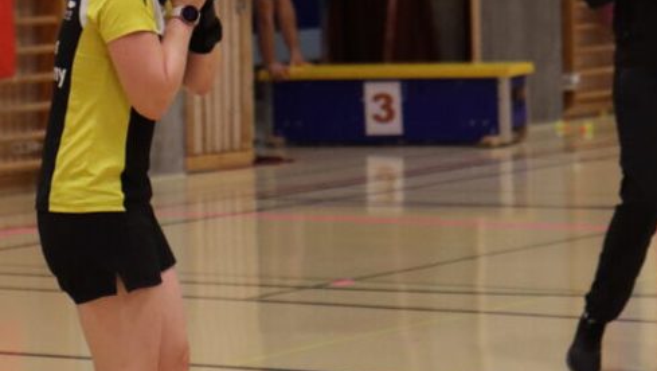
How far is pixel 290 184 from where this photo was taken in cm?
2384

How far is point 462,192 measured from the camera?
890 inches

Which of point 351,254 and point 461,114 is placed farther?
point 461,114

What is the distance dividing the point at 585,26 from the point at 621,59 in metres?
19.8

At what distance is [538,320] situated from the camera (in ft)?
47.9

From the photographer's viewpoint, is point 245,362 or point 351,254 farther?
point 351,254

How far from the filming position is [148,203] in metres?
8.32

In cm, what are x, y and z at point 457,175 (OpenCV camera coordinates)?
(76, -6, 2427)

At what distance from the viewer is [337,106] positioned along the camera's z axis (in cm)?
2804

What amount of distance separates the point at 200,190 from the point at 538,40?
291 inches

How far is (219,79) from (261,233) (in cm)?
588

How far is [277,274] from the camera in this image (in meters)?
17.2

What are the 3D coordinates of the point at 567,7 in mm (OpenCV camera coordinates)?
(1835, -1366, 31462)

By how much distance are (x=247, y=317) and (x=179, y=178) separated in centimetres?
971

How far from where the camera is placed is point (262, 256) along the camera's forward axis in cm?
1830

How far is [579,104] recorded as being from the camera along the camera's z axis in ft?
104

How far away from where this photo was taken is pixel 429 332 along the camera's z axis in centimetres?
1423

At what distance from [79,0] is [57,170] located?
1.11 ft

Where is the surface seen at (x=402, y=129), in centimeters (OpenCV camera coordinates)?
(50, -38, 2771)

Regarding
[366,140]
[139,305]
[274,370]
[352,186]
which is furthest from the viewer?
[366,140]

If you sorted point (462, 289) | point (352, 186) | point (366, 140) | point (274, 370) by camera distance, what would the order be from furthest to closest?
point (366, 140), point (352, 186), point (462, 289), point (274, 370)

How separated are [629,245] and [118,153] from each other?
424 centimetres

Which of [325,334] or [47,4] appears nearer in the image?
[325,334]
